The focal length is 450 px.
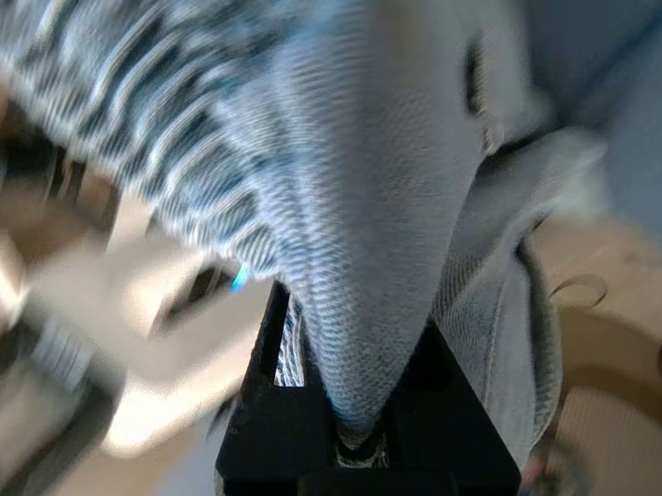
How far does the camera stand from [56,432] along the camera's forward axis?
28.5cm

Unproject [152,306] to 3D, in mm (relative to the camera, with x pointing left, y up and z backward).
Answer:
(150, -49, -361)

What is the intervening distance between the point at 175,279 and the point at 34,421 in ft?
0.510

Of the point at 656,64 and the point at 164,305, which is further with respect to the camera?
the point at 164,305

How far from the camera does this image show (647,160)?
0.984 ft

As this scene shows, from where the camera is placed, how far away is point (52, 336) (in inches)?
11.87

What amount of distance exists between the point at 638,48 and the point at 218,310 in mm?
349

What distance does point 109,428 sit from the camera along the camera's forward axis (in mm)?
307

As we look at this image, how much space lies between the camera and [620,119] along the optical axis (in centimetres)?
29.0

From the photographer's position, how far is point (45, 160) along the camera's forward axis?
0.539 metres

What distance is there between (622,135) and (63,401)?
415 millimetres

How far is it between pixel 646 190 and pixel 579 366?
1018 millimetres

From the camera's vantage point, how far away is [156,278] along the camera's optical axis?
38.5 centimetres

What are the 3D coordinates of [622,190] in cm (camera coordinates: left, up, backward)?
(-20.2, 4.0, -31.9)

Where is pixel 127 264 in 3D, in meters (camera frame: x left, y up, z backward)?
(0.182, -0.015, -0.382)

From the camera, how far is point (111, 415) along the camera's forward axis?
30.3 centimetres

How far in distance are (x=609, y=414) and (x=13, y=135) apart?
1.373m

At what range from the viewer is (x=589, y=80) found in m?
0.283

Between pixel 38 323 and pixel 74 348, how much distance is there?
1.33 inches
